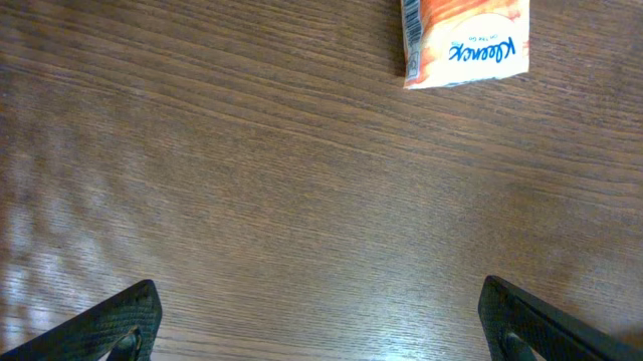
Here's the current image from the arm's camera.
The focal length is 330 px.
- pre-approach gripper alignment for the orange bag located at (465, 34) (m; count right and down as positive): 0.063, -0.068
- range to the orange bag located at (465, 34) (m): 0.140
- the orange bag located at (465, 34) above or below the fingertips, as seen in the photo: above
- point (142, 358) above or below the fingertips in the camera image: below
